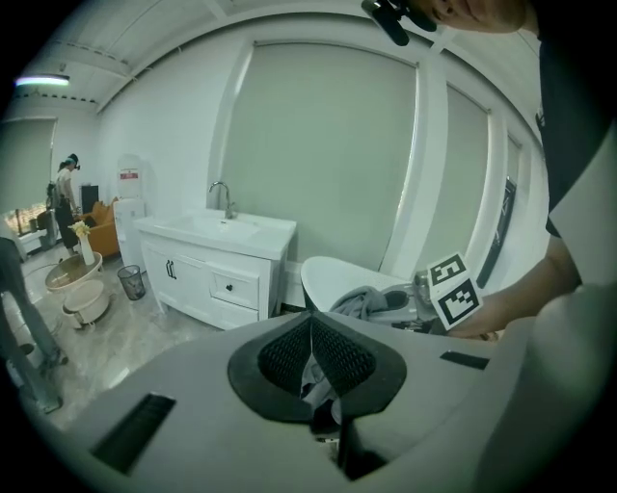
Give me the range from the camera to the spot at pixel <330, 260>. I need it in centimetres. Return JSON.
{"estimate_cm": 101.8}
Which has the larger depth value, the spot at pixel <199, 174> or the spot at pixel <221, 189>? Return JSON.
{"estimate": "spot at pixel <221, 189>"}
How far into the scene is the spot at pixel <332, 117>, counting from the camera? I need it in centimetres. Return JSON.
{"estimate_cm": 95.4}
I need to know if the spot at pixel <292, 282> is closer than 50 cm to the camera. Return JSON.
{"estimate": false}
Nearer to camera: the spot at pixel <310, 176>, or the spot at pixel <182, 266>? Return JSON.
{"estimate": "spot at pixel <182, 266>"}
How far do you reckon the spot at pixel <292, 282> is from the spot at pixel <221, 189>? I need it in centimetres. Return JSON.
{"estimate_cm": 106.5}
